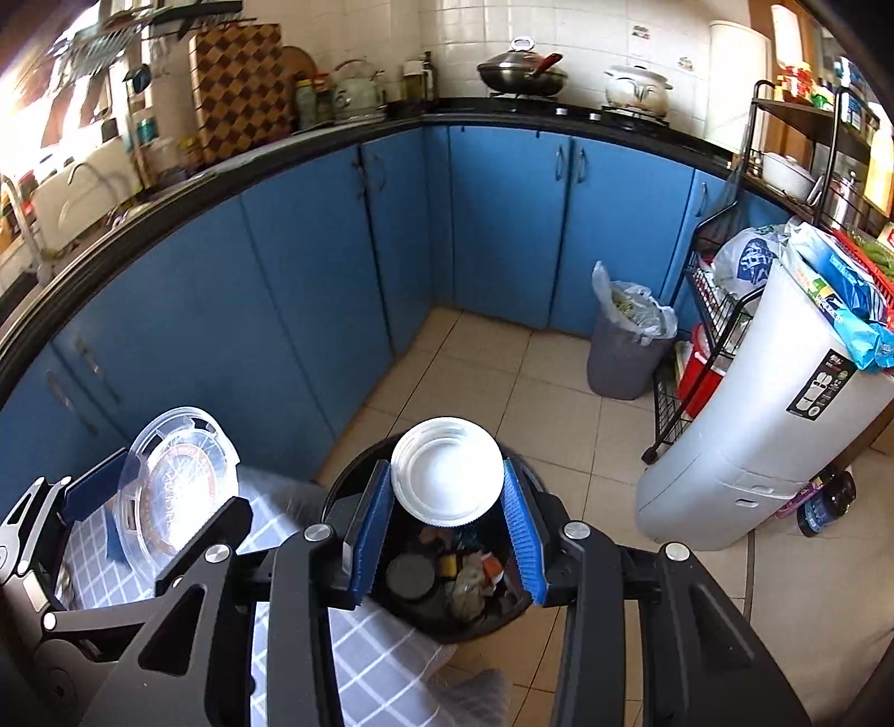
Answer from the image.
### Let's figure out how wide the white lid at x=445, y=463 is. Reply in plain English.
40 mm wide.

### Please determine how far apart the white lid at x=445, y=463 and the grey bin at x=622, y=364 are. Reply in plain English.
Estimated: 982 mm.

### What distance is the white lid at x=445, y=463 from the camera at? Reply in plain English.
It's roughly 122 mm from the lens.

